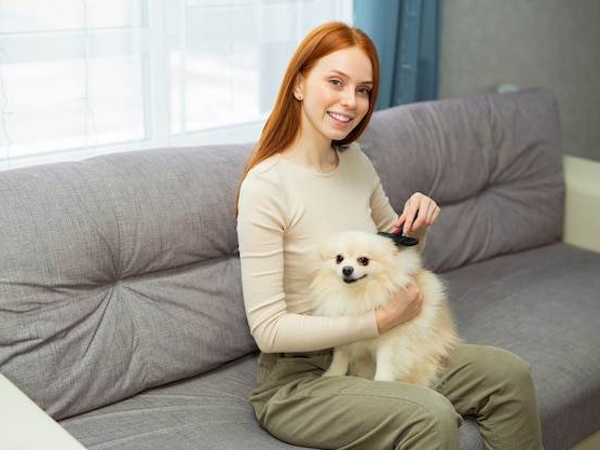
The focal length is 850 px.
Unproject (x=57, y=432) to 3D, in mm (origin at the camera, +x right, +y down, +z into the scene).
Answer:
(-390, 334, 1367)

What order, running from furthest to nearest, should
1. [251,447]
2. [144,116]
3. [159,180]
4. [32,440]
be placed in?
[144,116] > [159,180] > [251,447] > [32,440]

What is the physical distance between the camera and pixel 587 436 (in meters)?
2.17

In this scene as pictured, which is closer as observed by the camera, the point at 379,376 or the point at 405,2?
the point at 379,376

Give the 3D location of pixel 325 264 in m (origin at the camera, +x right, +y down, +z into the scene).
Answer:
(0.05, 0.08, 1.80)

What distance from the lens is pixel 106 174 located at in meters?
1.96

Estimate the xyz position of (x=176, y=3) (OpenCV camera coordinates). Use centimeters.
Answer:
(-35, -63, 240)

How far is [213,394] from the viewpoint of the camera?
1.95 meters

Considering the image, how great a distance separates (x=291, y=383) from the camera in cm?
180

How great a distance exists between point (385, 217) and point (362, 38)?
1.52 ft

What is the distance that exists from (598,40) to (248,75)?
7.02ft

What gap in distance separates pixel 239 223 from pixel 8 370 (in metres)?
0.56

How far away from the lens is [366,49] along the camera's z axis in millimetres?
1849

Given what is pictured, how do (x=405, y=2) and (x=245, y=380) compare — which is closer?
(x=245, y=380)

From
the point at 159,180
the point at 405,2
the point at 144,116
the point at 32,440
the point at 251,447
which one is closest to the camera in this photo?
the point at 32,440

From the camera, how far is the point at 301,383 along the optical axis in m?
1.78

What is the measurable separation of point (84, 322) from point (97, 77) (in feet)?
2.50

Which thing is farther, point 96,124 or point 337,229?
point 96,124

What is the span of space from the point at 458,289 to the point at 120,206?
1.11 meters

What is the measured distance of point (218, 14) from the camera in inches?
99.1

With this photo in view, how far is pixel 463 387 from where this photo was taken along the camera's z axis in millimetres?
1822

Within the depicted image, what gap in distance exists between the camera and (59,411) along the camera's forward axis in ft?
5.85

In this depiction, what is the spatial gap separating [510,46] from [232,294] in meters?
2.04
